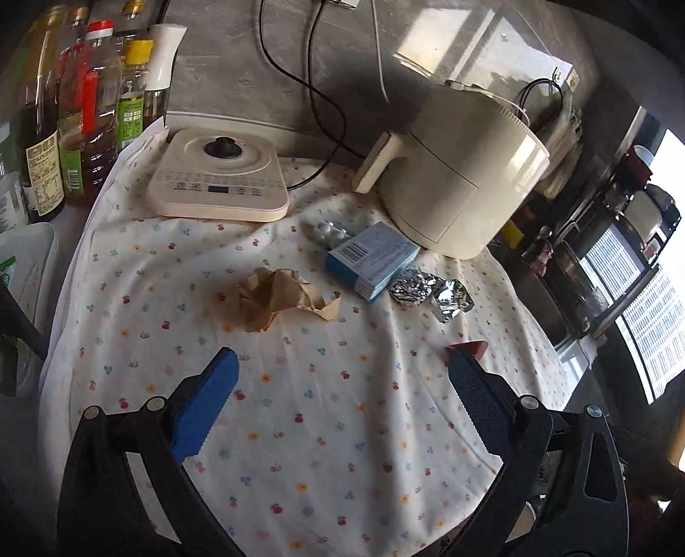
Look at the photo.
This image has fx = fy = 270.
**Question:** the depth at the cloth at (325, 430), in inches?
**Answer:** 6.8 in.

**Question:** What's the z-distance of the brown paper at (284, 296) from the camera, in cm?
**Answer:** It's about 18.1 cm away.

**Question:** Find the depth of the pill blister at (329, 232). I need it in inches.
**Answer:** Approximately 11.8 in.

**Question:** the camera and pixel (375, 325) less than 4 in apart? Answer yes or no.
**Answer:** No

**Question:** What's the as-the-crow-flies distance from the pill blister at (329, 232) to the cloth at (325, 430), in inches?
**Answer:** I get 8.2 in.

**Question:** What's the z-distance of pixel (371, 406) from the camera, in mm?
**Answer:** It's roughly 199 mm from the lens.

